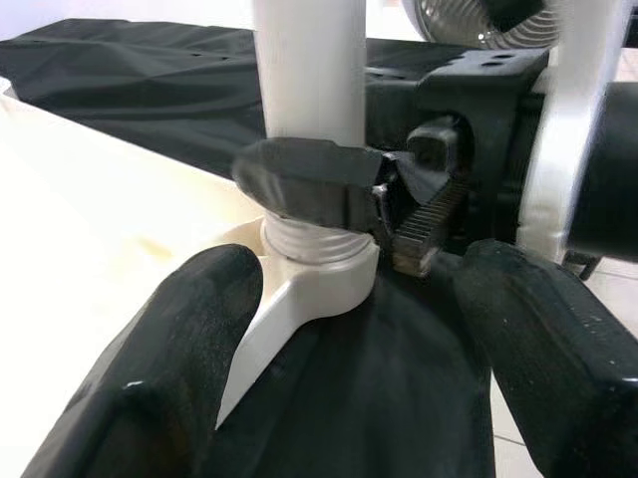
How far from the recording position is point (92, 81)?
352mm

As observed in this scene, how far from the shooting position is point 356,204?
0.324 feet

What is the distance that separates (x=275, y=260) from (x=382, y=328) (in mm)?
58

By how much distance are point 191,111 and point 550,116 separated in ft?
0.964

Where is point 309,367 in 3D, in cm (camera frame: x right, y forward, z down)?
(-0.7, 16.8, 5.5)

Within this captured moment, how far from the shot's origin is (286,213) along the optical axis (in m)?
0.119

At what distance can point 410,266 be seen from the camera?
0.319ft

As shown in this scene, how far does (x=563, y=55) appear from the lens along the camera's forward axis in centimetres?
8.1

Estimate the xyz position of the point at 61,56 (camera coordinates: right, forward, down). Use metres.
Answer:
(-0.261, 0.399, -0.176)

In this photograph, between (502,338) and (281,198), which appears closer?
(502,338)

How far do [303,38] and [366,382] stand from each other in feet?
0.415

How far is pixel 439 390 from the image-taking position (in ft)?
0.533

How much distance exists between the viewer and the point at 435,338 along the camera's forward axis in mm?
178

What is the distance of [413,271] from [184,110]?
11.23 inches

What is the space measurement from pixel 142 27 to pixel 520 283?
59.0cm

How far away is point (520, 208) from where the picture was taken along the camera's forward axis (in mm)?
96

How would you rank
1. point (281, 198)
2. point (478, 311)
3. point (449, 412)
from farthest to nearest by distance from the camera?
point (449, 412) > point (281, 198) > point (478, 311)

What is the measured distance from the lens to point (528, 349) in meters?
0.069

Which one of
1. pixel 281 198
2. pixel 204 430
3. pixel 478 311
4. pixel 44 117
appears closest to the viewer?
pixel 204 430

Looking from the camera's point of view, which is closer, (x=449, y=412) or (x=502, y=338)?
(x=502, y=338)

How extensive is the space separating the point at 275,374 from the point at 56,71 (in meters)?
0.375

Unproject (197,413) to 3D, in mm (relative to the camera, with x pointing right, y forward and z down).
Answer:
(-20, 64, 28)

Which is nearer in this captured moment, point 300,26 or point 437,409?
point 300,26
